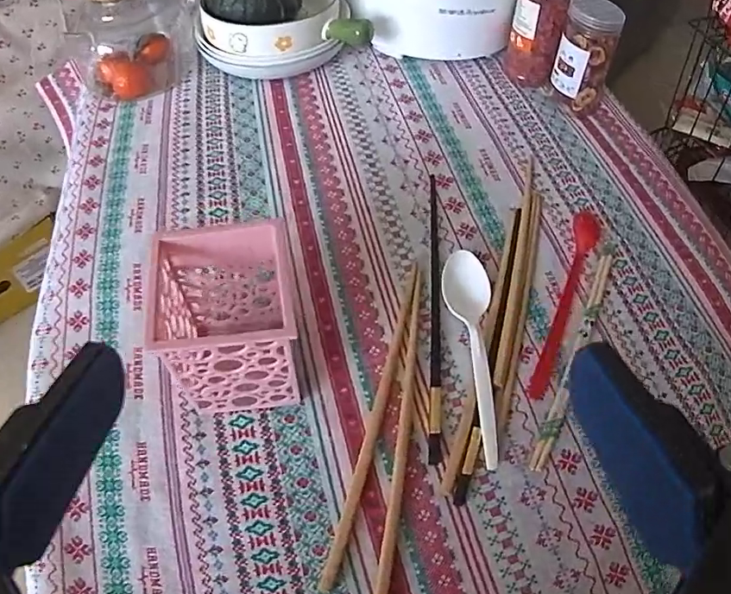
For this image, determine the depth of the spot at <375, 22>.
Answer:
50.7 cm
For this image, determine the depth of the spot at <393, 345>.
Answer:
35.4 cm
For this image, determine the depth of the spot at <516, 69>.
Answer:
51.6 cm
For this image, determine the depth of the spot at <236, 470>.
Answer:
30.7 cm
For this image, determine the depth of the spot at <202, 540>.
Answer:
28.0 cm
